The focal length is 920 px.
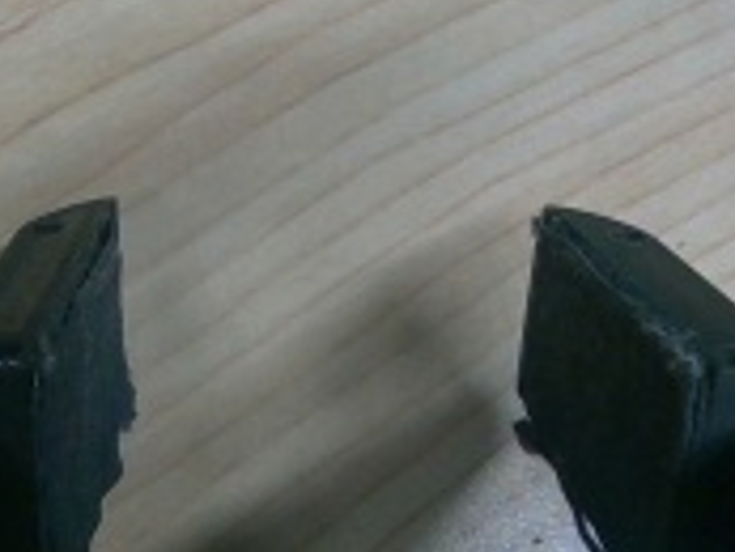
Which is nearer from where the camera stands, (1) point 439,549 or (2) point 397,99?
(1) point 439,549

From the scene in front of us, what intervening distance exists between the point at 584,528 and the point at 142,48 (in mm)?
81

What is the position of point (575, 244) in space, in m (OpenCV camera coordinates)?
(0.019, -0.003, 0.090)

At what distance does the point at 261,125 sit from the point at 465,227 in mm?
30

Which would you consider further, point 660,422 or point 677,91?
point 677,91

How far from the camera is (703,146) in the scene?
13.8 cm

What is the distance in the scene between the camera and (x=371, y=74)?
0.129 metres

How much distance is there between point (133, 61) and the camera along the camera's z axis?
121 millimetres

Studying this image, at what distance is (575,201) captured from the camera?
12.9cm

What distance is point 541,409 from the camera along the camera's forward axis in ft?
0.357

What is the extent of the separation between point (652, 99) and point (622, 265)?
0.198ft

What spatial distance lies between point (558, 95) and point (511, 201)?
20 millimetres

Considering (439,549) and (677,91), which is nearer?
(439,549)

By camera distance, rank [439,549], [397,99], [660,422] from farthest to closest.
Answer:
1. [397,99]
2. [439,549]
3. [660,422]

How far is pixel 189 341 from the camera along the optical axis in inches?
4.28

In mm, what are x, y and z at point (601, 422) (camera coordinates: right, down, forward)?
(20, 13, 86)

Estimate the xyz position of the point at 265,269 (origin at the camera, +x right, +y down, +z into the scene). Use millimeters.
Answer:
(-13, -1, 114)

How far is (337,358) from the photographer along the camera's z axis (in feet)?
0.369

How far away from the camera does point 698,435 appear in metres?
0.074

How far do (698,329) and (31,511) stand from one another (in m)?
0.054

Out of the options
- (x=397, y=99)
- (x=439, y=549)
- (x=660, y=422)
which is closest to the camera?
(x=660, y=422)

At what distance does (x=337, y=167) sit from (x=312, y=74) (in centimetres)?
1.5

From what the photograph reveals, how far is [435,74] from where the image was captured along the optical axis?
13.1cm
